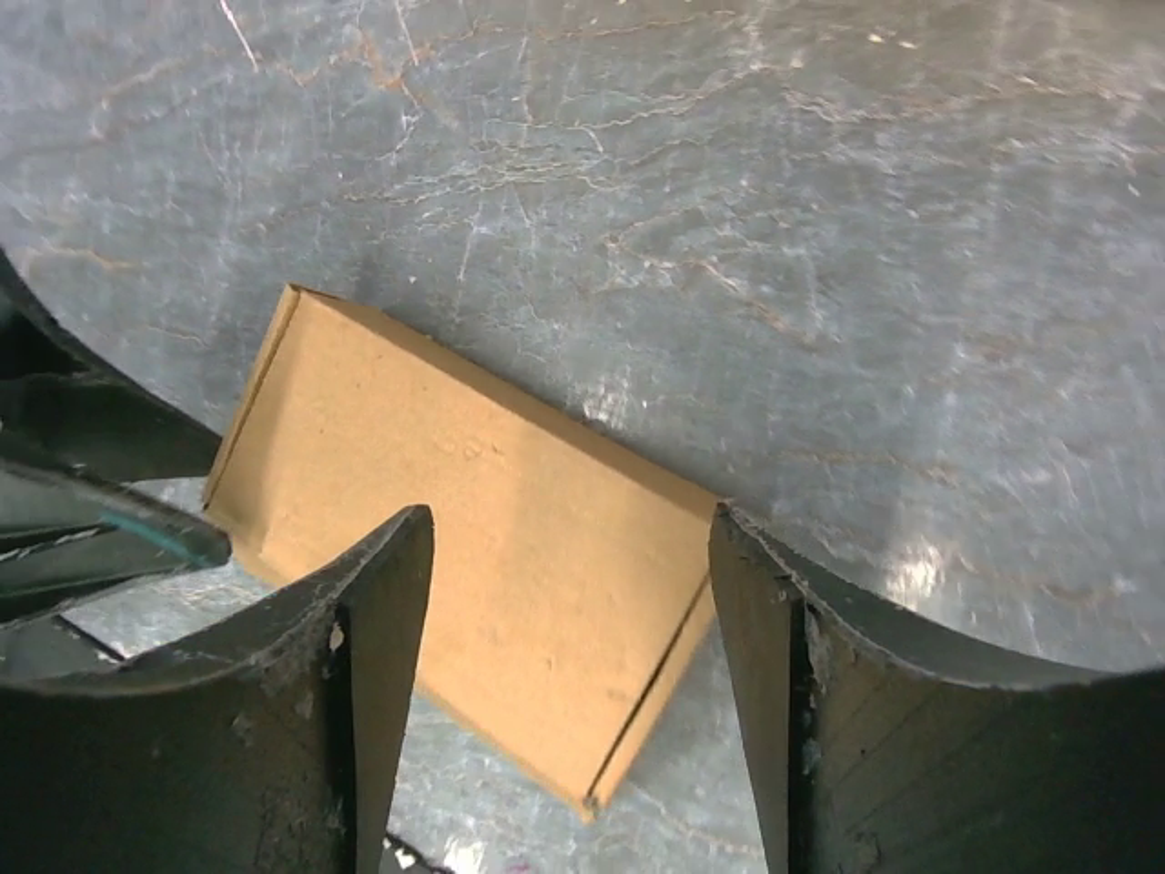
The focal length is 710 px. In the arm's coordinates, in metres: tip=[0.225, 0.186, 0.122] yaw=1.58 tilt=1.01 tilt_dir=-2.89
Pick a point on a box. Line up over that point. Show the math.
Box: pixel (568, 619)
Where the gripper would land: (644, 516)
Gap right in the picture ≈ -0.024 m
Gap up in the picture ≈ -0.031 m
Picture right, in the arm's axes = (cos(yaw), sin(yaw)) = (cos(1.58), sin(1.58)) = (-0.009, 1.000)
Picture up, in the arm's axes = (-sin(yaw), cos(yaw)) = (-1.000, -0.009)
Move = gap right · picture right + gap up · picture up = -0.024 · (-0.009, 1.000) + (-0.031) · (-1.000, -0.009) = (0.031, -0.024) m
Target = tip + move = (0.225, 0.186) + (0.031, -0.024) = (0.256, 0.162) m
Length of the move = √(0.031² + (-0.024)²) = 0.039 m
Lined up before moving (within 0.02 m)? 0.039 ≥ 0.02, so no
